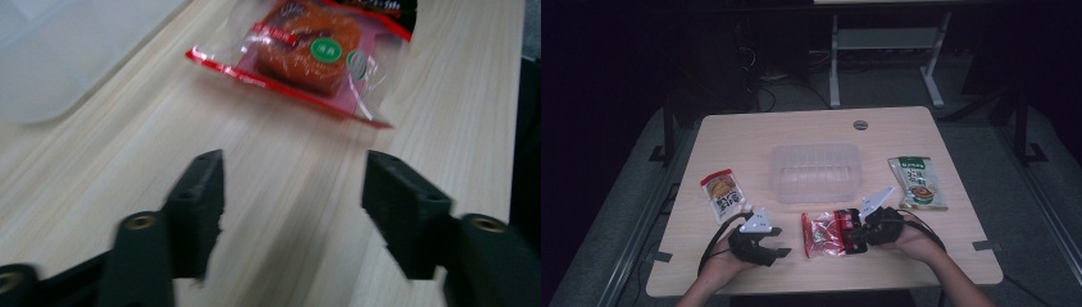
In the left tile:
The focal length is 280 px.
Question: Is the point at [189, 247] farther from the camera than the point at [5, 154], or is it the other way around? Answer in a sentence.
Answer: I'd go with the point at [5, 154].

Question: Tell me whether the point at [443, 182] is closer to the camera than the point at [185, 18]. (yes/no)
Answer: yes

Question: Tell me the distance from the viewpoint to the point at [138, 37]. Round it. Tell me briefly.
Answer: Roughly 16 centimeters.

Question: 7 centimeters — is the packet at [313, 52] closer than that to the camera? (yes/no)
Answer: no

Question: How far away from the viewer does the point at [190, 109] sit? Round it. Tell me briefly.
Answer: Around 15 centimeters.

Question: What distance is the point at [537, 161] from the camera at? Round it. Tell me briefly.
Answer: Close to 22 centimeters.

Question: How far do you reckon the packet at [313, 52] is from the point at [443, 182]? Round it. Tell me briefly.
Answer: approx 10 centimeters

